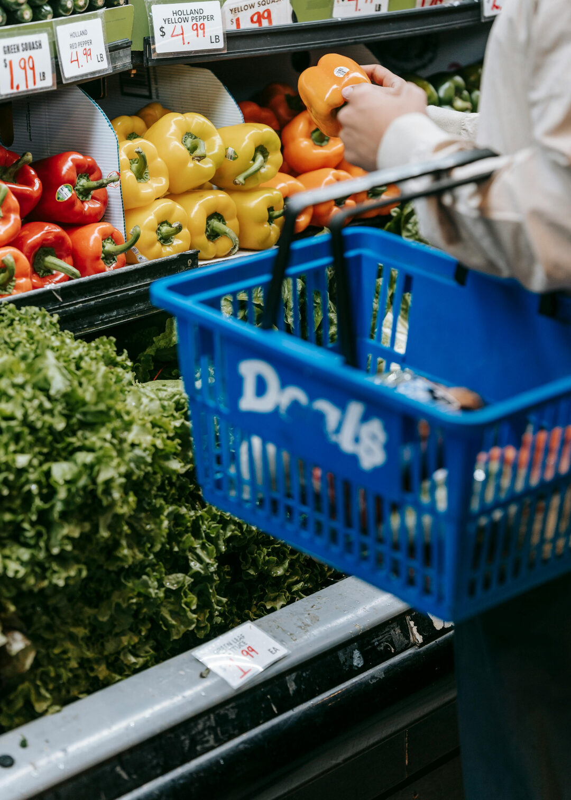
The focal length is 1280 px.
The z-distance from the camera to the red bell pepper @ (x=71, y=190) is 1485 millimetres.
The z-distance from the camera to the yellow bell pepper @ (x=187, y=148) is 1647 millimetres.
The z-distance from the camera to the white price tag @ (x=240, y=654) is 1271 millimetres.
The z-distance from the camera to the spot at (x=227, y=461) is 1052 millimetres.
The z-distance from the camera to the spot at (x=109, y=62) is 1407 millimetres.
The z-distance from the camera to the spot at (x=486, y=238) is 975 millimetres.
